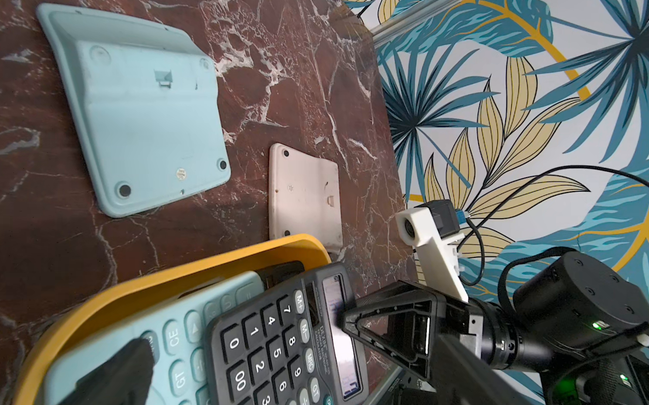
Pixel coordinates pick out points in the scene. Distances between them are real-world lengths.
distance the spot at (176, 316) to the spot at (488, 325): 26.6 centimeters.
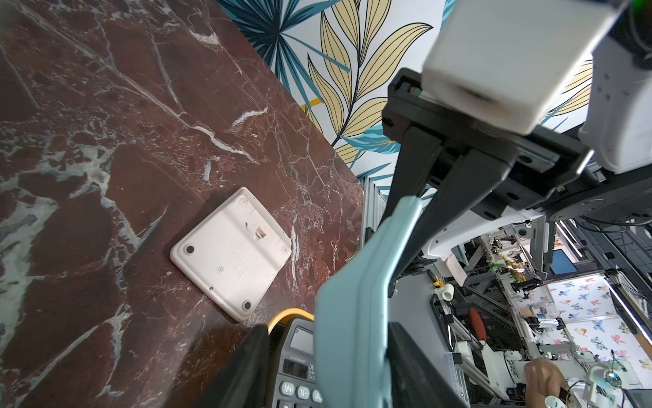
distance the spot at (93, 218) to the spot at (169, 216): 6.3 centimeters.
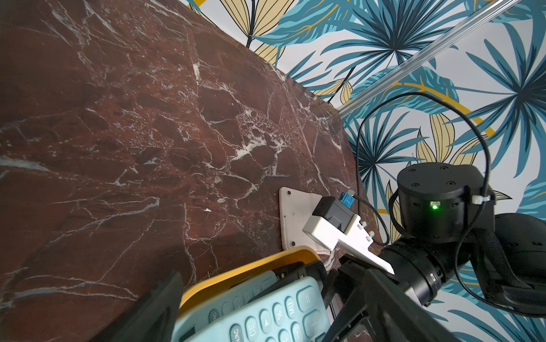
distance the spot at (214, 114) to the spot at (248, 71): 19.2 centimeters.
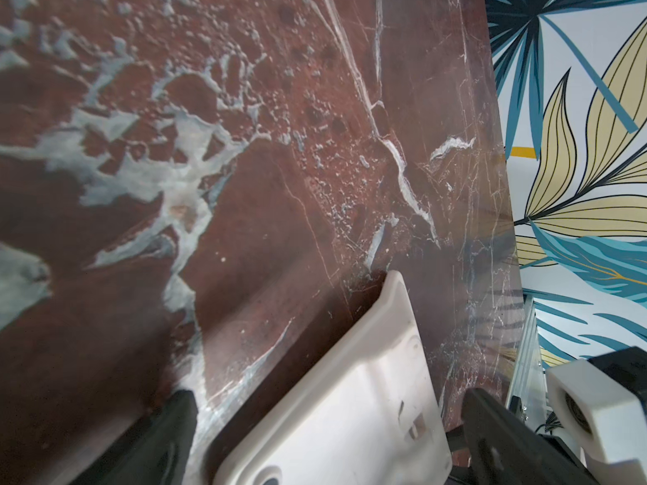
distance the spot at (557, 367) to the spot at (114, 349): 19.7 centimeters.
